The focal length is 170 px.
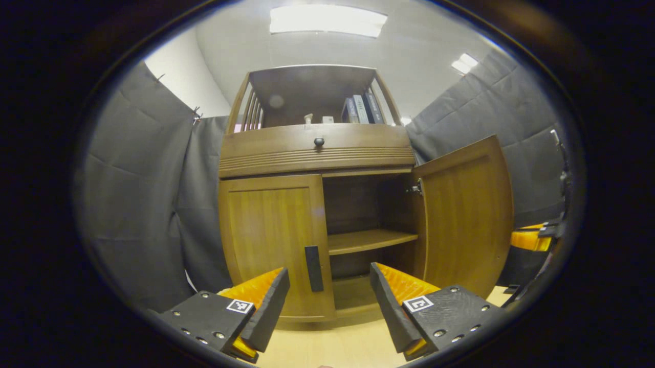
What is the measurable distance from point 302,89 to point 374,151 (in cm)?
62.4

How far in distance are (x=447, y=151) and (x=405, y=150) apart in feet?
1.794

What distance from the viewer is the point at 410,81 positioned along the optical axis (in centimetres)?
186.3

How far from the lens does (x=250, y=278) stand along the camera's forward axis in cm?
35.6

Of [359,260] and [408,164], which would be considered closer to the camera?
[408,164]

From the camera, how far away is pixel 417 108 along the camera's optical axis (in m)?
1.991

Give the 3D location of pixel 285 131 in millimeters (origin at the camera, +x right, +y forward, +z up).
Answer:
(-121, 451, 188)

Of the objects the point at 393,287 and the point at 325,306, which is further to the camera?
the point at 325,306

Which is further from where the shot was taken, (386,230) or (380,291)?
(386,230)

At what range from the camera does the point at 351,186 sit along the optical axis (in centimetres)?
79.6

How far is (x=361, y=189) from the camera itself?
804mm

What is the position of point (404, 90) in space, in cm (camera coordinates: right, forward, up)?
(122.6, 195.8, 173.1)

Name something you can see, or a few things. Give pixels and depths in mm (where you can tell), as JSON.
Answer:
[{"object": "ceiling light", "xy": [327, 20]}, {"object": "cabinet", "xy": [317, 148], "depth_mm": 444}]

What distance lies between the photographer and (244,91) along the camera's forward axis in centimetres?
54.2

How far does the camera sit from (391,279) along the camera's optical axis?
4.13 inches

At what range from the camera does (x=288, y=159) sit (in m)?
0.428

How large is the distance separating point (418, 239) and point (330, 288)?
0.312 m

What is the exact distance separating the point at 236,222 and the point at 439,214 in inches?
21.21
